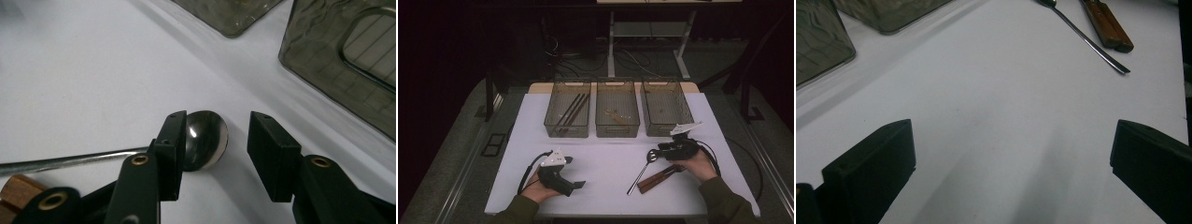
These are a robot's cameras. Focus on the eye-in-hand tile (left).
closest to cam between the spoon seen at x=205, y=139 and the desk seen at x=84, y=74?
The spoon
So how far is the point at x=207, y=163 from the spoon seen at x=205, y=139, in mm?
Roughly 11 millimetres
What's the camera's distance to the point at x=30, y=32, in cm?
Roughly 22.2 centimetres
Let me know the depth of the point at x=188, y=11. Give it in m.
Roughly 0.189 metres
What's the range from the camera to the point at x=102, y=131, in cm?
Roughly 14.8 centimetres
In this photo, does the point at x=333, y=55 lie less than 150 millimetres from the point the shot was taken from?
Yes
